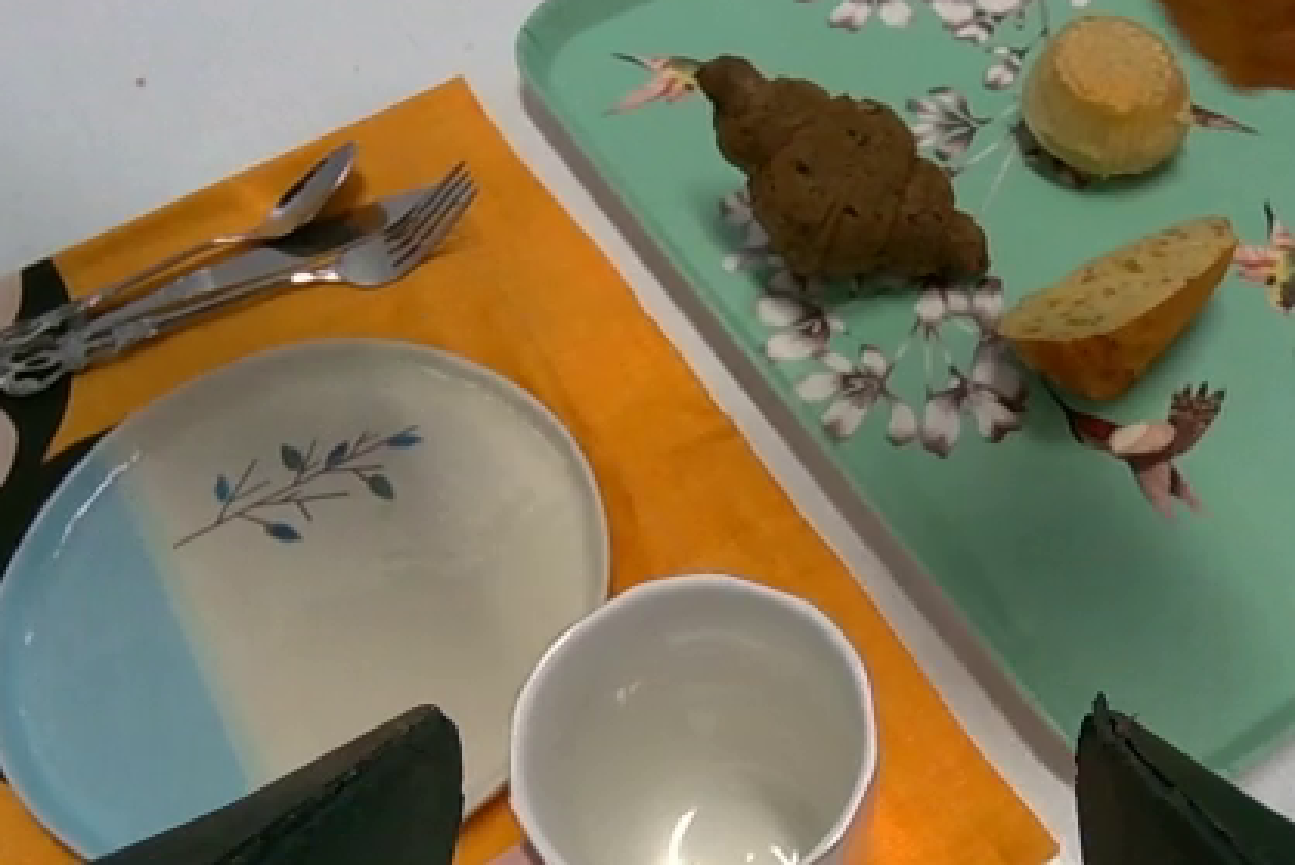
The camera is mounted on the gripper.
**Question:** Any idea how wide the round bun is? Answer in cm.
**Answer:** Around 6.5 cm

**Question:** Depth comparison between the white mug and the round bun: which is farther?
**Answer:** The round bun

